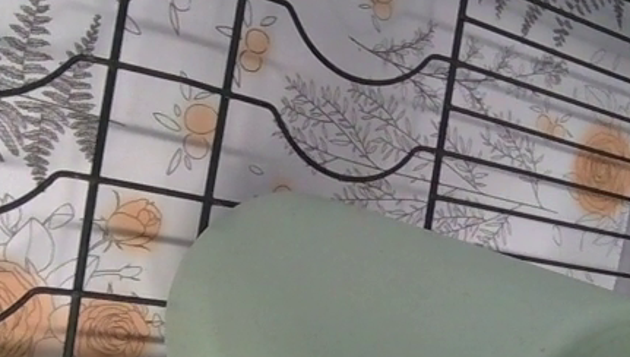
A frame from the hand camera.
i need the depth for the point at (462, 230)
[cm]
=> 28.7 centimeters
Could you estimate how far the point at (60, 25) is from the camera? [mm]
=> 206 millimeters
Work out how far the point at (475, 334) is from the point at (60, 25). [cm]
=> 16.6 centimeters
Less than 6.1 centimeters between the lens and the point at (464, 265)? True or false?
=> false
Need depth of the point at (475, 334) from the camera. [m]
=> 0.113 meters
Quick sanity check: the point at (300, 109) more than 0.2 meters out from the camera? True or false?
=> true
